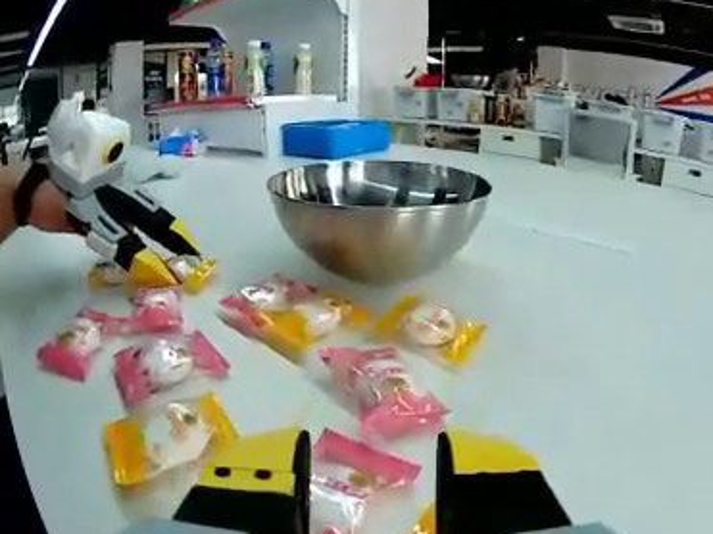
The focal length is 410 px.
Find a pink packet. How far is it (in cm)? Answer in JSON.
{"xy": [344, 496], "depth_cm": 14.1}
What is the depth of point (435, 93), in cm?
271.9
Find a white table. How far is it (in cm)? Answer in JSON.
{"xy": [700, 352], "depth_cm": 23.4}
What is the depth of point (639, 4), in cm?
407.8
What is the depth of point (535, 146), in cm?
227.7
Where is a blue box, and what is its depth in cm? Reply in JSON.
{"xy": [335, 141], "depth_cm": 100.2}
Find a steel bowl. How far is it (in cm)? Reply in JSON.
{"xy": [379, 218], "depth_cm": 27.8}
